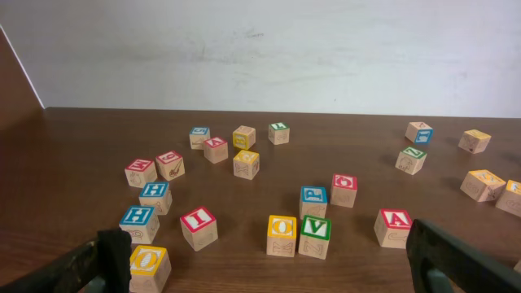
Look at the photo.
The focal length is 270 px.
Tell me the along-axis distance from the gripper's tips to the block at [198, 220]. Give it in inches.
Approximately 6.0 inches.
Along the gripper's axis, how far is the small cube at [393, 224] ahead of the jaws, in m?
0.149 metres forward.
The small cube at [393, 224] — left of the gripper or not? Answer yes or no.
No.
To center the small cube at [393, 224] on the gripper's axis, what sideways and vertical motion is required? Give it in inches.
You'd move 5.7 inches right and 5.1 inches down.
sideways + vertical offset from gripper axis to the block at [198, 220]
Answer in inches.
It's 2.7 inches left and 5.0 inches down in the gripper's frame.
